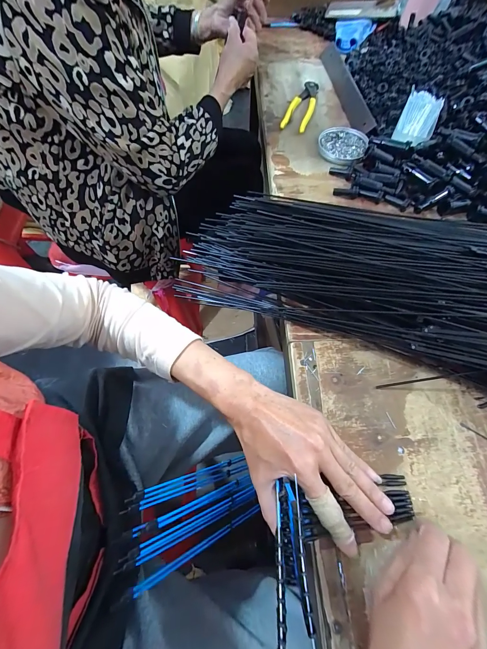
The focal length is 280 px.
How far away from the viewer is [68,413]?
0.251 m

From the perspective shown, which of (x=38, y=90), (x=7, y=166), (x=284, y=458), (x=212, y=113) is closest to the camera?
(x=284, y=458)

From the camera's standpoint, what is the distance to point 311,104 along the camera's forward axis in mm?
560

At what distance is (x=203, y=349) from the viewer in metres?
0.324

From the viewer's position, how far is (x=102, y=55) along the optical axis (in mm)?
371

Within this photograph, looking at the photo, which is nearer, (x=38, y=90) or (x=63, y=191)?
(x=38, y=90)

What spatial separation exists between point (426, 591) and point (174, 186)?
2.004 ft

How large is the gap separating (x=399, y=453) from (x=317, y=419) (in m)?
0.102

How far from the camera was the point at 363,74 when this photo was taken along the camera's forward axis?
0.583 metres

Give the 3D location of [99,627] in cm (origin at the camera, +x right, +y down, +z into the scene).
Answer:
(-15.7, 33.1, 30.7)

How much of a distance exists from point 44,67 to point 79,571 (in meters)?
0.622

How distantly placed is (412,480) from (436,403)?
0.296 feet

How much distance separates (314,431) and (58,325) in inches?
11.06

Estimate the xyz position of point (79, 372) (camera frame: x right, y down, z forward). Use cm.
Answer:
(-25.6, 7.5, 43.9)

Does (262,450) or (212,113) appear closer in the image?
(262,450)

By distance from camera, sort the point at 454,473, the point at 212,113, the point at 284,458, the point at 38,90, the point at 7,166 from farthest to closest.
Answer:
the point at 212,113 > the point at 7,166 > the point at 38,90 > the point at 454,473 > the point at 284,458

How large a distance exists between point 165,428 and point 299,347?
21.7cm

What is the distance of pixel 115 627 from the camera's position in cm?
30.9

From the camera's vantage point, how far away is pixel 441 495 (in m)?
0.281

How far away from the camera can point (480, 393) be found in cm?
32.2

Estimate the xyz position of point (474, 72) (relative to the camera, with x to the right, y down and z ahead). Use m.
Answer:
(0.414, -0.452, 0.505)

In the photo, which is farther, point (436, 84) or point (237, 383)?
point (436, 84)

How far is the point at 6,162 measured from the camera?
496 mm
